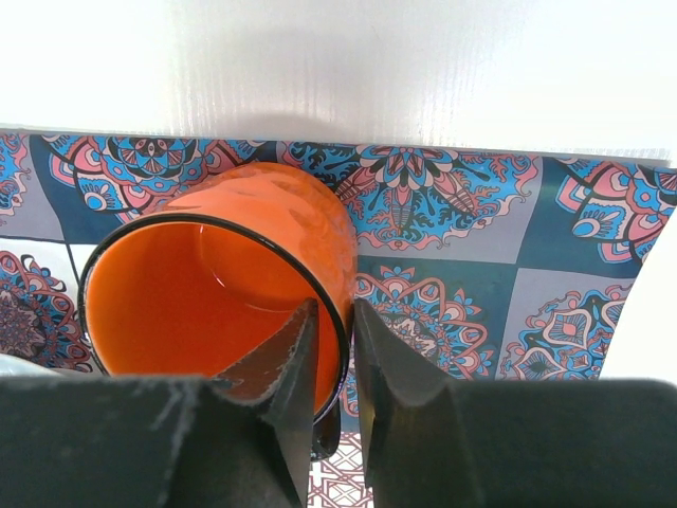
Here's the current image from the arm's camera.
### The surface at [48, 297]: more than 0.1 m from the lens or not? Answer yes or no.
yes

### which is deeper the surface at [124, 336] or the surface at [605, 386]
the surface at [124, 336]

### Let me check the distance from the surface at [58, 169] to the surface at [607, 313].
0.280 m

